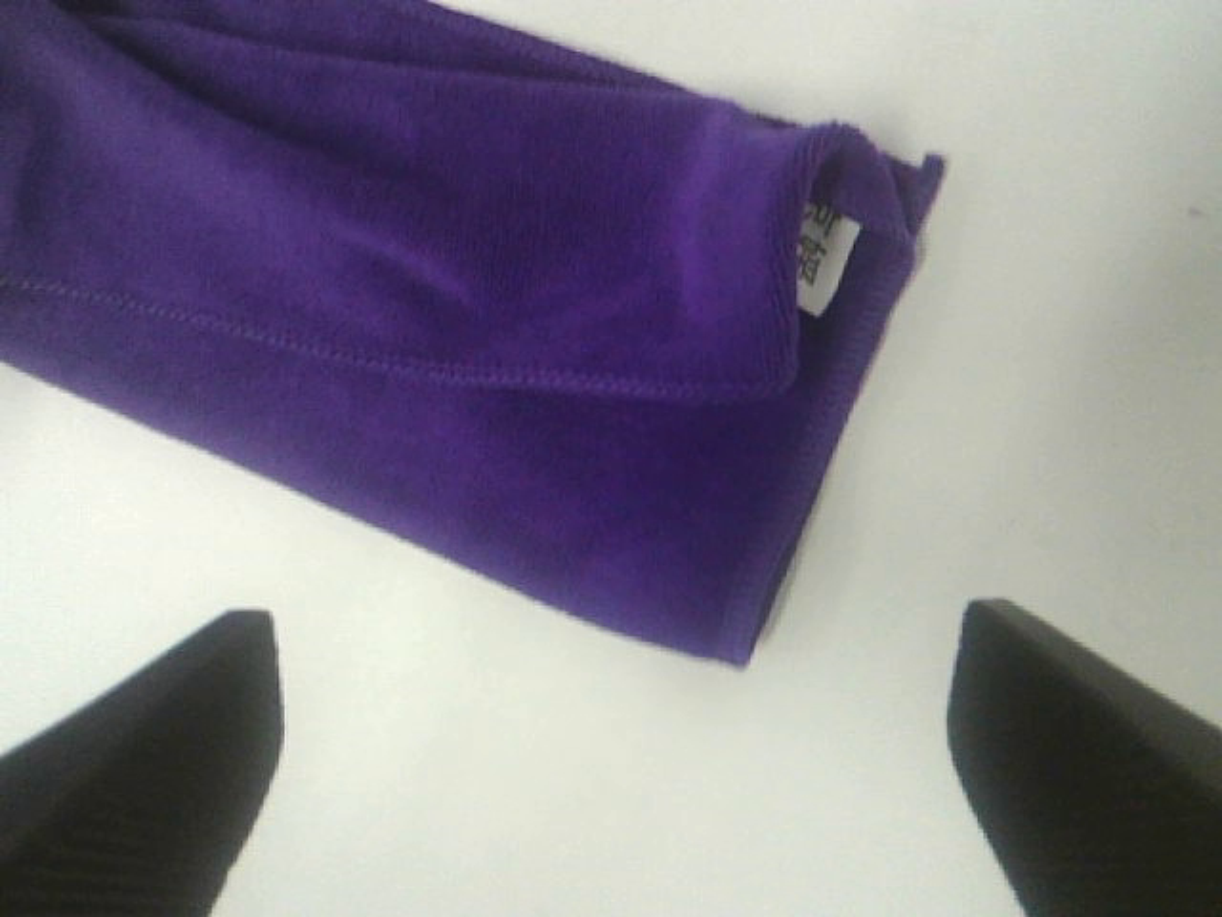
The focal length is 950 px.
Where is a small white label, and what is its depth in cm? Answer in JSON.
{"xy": [825, 258], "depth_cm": 21.7}
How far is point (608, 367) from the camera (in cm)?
22.4
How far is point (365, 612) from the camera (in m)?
0.243
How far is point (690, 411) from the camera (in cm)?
22.4
